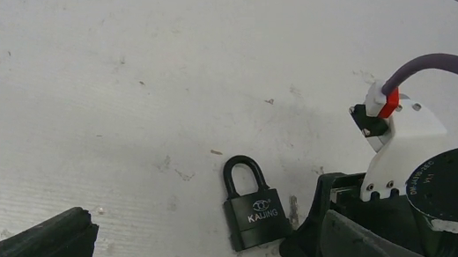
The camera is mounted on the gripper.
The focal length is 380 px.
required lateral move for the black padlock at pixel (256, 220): right
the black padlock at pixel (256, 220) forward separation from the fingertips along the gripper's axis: 10.4 cm
